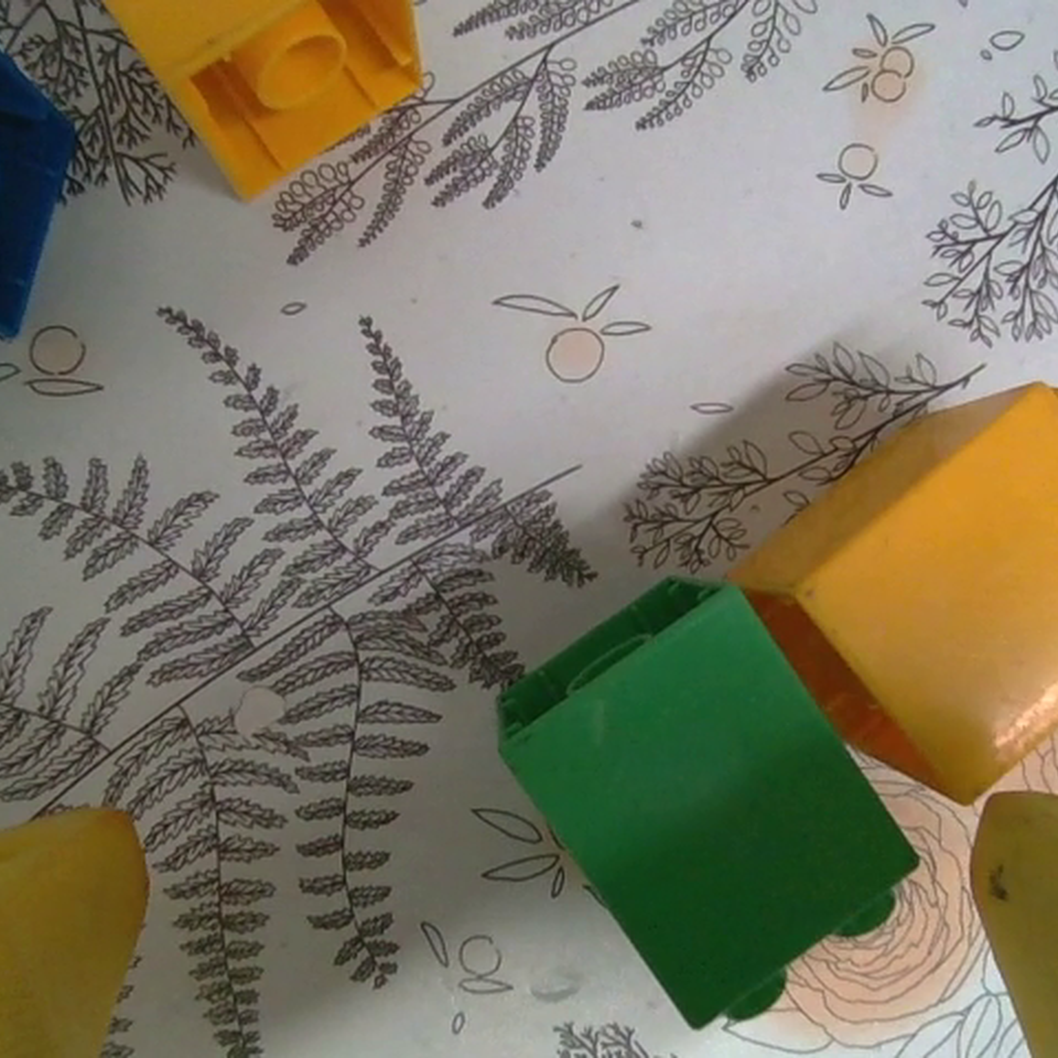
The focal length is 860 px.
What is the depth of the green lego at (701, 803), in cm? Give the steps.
Physical span ≈ 3.2 cm
Edge pixels: (591, 881), (824, 718)
Span in the image = √((824 − 591)² + (881 − 718)²) = 284 px
Depth = focal length × physical span / span in the image = 860 × 3.2 / 284 = 9.7 cm
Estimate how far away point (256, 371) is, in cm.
12.2
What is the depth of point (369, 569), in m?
0.122
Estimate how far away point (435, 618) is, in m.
0.122
